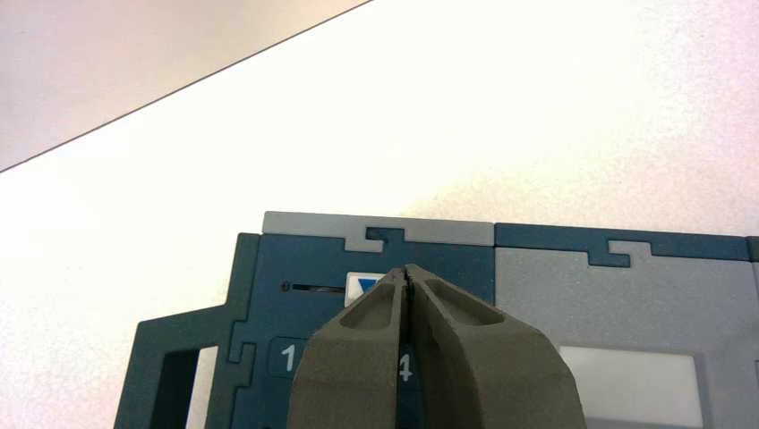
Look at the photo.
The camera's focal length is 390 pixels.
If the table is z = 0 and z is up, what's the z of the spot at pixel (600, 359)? 0.087 m
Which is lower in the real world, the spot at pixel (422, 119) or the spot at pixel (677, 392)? the spot at pixel (422, 119)
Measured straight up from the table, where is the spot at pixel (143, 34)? 0.056 m
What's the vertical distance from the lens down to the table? 0.248 m
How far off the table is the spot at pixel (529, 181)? 0.000 m
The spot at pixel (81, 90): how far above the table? 0.037 m
